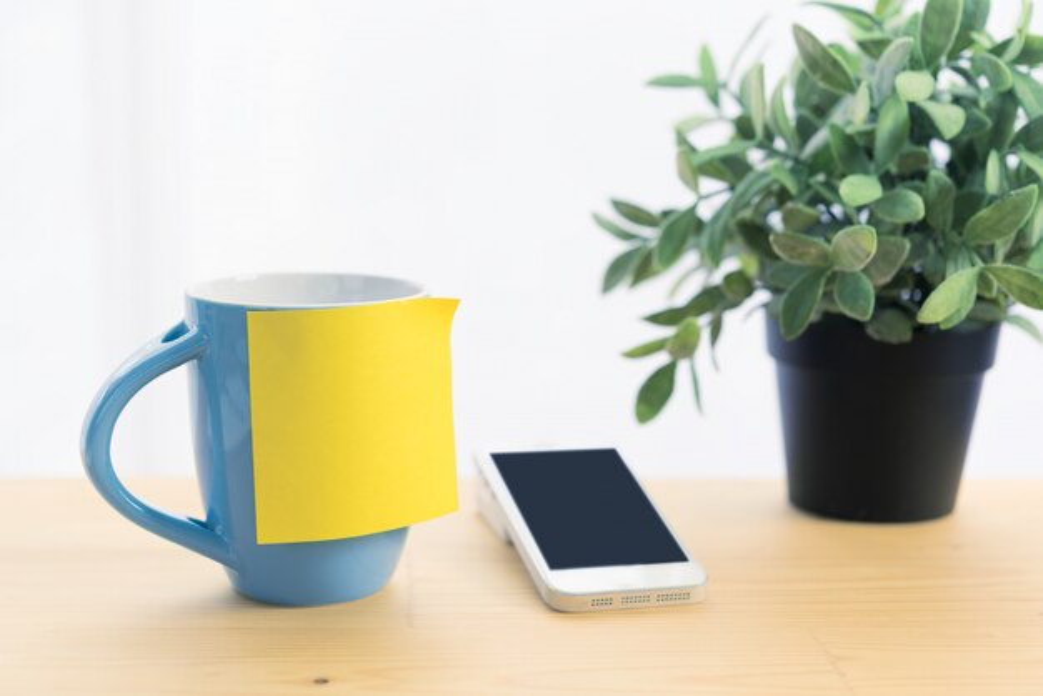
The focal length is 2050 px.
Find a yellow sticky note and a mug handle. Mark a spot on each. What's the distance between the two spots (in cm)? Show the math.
Yellow sticky note: pixel (350, 418), depth ≈ 66.8 cm
Mug handle: pixel (102, 442), depth ≈ 66.2 cm
Difference in the image plane ≈ 8.0 cm
Depth difference = 66.8 - 66.2 = 0.6 cm
Total distance = √(difference in the image plane² + depth difference²) = √(8.0² + 0.6²) = 8.0 cm
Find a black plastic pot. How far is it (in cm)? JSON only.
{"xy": [878, 418], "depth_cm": 78.3}
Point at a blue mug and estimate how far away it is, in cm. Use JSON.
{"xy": [235, 443], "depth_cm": 67.0}
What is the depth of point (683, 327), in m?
0.768
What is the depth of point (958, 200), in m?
0.752
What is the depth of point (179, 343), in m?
0.670
